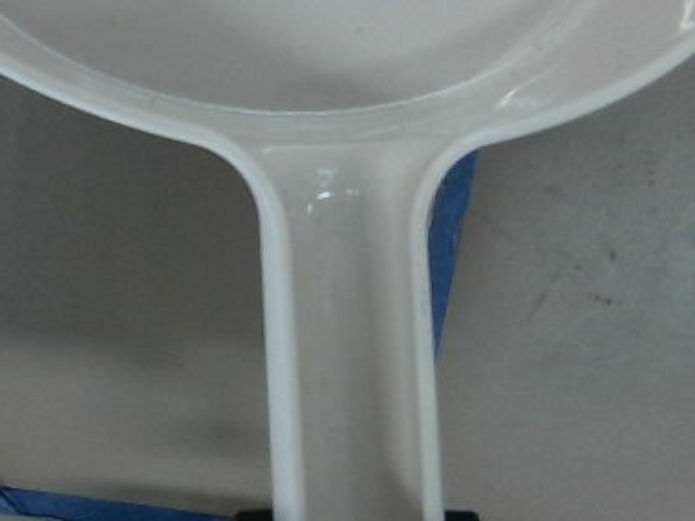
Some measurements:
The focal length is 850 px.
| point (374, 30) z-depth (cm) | 20.3 |
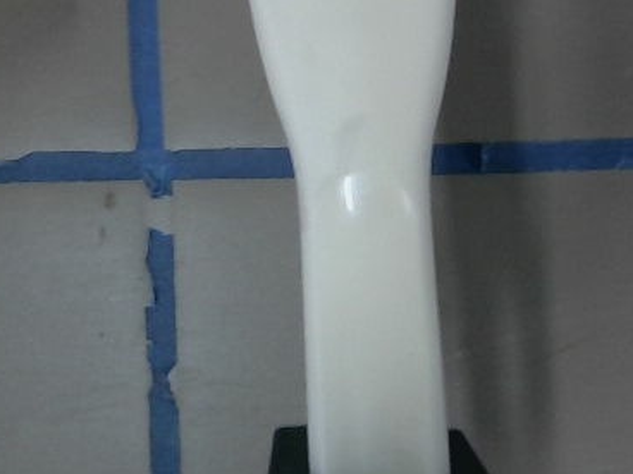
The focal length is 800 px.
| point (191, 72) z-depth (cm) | 25.4 |
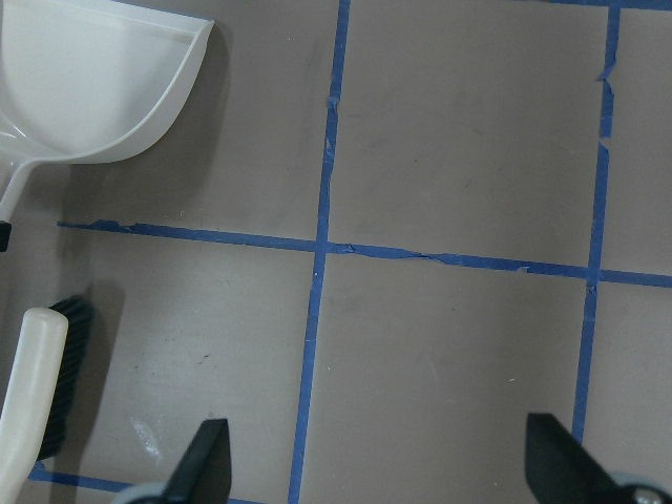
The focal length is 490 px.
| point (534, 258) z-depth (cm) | 42.4 |
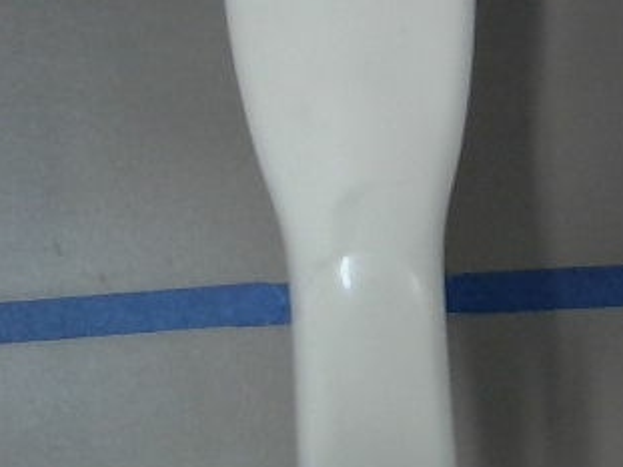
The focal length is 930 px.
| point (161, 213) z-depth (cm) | 21.4 |
